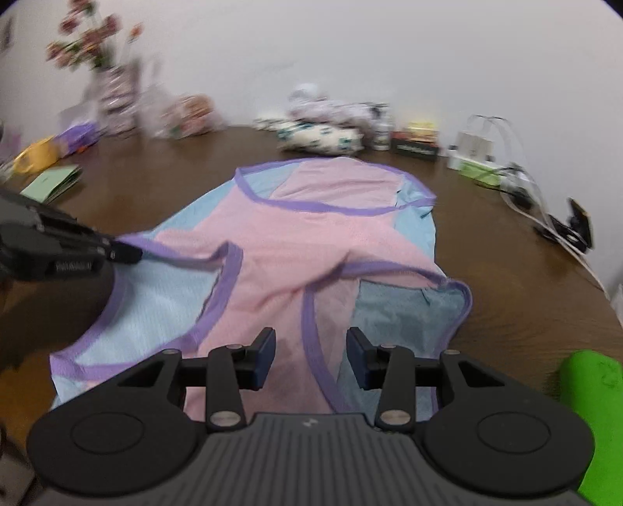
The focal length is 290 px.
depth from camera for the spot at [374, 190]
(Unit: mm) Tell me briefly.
Looks like 381 mm.
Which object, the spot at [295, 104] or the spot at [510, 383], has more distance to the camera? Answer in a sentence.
I think the spot at [295, 104].
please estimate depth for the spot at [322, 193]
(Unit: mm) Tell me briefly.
Approximately 359 mm.
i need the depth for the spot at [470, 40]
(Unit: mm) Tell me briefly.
Somewhere near 444 mm.
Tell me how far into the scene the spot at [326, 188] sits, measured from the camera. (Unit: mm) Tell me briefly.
374 mm or so.
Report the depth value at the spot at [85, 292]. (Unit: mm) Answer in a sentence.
I'd estimate 197 mm.
